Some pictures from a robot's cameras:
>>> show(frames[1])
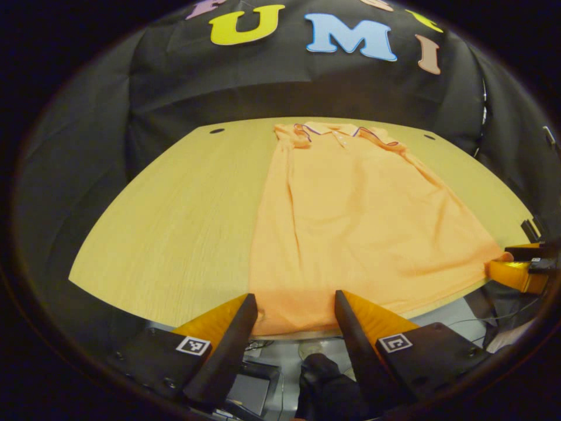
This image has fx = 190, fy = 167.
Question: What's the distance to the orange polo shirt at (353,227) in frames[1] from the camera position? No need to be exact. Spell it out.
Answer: Nine inches

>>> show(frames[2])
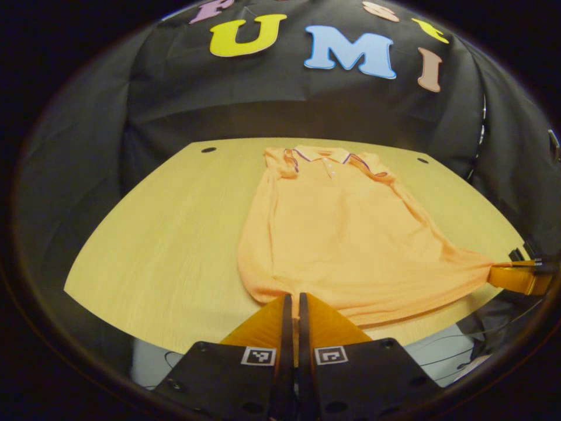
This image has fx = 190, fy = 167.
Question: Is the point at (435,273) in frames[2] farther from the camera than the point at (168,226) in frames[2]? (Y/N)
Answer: N

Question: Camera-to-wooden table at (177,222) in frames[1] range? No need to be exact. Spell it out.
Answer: Ten inches

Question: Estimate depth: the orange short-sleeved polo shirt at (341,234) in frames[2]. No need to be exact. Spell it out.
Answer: Eleven inches

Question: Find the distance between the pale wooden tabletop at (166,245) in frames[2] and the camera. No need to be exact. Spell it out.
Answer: Eleven inches

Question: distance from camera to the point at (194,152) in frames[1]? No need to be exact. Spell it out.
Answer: Nineteen inches

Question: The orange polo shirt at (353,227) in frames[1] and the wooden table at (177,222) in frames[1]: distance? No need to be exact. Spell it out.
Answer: Ten inches

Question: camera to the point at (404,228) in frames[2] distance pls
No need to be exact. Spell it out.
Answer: Eleven inches

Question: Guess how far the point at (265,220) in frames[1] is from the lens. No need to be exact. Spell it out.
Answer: Ten inches

